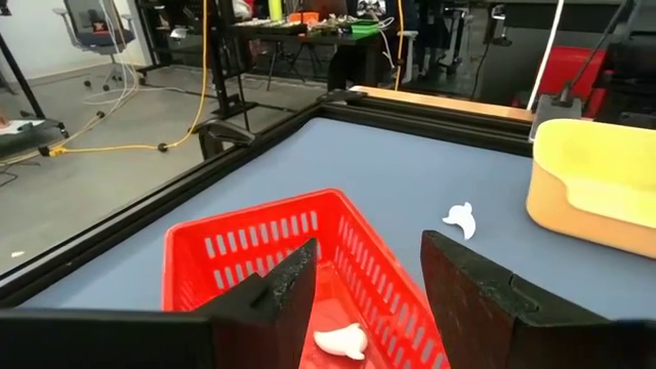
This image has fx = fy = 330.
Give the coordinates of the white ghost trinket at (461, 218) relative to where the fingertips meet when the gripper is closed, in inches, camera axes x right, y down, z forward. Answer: 4.0, 0.3, 6.8
